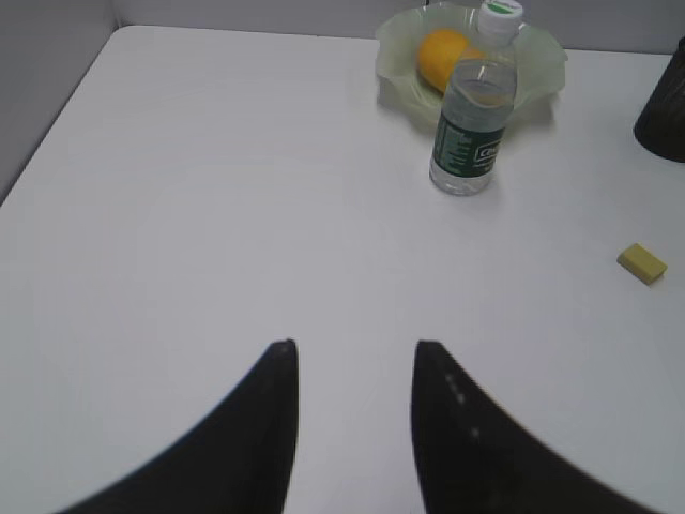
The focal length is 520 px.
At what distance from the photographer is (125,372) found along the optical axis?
37.2 cm

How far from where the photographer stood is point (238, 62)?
648 mm

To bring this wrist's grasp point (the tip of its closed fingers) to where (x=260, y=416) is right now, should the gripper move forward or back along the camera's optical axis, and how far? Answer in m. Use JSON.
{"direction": "back", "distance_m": 0.035}

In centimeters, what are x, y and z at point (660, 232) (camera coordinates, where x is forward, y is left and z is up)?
(48.2, -28.9, 0.6)

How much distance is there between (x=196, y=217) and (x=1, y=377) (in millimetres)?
188

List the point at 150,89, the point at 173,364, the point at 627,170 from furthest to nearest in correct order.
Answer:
the point at 150,89 → the point at 627,170 → the point at 173,364

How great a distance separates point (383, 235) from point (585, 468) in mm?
230

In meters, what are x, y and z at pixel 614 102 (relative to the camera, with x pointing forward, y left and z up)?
(0.620, -0.318, 0.160)

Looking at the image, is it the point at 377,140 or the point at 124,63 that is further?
the point at 124,63

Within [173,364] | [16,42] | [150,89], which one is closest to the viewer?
[173,364]

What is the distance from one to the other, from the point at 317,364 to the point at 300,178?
202mm

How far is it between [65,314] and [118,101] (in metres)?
0.281

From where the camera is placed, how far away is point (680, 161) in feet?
1.804

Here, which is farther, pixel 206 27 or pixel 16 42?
pixel 206 27

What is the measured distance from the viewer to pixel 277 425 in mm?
93

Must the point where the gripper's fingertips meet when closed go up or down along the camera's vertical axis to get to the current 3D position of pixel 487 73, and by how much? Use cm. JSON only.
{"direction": "up", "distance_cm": 16.4}

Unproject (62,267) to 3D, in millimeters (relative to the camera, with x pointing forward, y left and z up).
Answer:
(431, 227, -23)

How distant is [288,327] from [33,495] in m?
0.187

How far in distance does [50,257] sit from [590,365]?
1.412 ft

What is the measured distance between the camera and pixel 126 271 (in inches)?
16.93

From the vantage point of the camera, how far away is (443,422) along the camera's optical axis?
0.291 feet

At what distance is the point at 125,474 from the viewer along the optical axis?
0.327 m

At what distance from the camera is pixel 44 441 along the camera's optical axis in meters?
0.338

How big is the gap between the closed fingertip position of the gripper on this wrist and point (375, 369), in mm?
268

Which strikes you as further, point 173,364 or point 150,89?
point 150,89

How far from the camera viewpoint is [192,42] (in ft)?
2.211

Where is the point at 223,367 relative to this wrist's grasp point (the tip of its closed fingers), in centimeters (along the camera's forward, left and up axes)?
(25.6, 8.7, -6.0)
